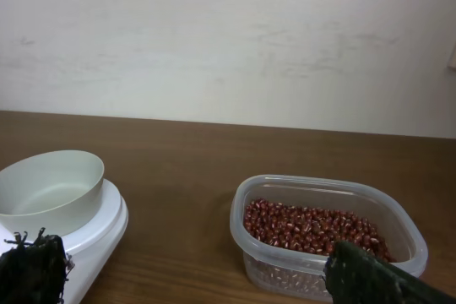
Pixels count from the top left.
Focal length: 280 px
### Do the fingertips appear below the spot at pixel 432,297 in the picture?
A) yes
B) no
B

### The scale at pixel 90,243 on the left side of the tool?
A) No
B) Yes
B

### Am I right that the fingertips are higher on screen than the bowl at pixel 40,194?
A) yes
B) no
B

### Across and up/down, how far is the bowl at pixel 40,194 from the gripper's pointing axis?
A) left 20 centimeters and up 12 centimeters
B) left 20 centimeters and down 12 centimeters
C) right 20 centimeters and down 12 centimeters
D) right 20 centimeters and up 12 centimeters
B

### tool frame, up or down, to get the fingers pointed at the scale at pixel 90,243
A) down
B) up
A

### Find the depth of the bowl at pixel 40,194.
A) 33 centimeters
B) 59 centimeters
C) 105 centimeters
A

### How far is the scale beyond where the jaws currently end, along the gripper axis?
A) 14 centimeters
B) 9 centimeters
A

